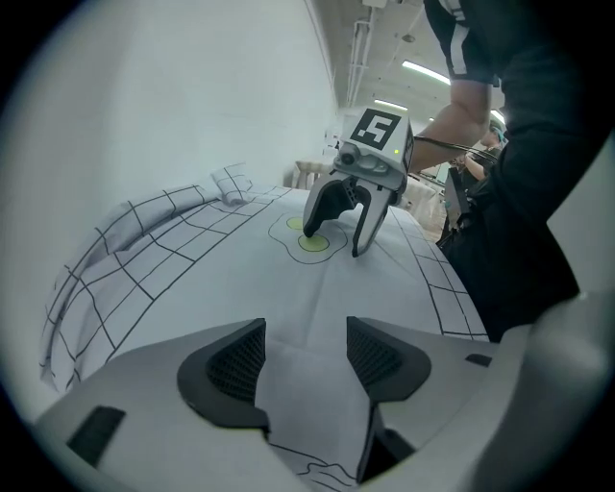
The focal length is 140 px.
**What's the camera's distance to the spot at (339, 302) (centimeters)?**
13.9 cm or so.

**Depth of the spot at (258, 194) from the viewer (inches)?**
That's 14.5 in.

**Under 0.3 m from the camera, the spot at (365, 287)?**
Yes.

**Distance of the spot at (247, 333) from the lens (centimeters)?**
Its depth is about 6.8 cm.

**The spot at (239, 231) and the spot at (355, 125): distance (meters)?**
About 0.229 m apart.

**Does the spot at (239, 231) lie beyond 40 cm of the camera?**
No.

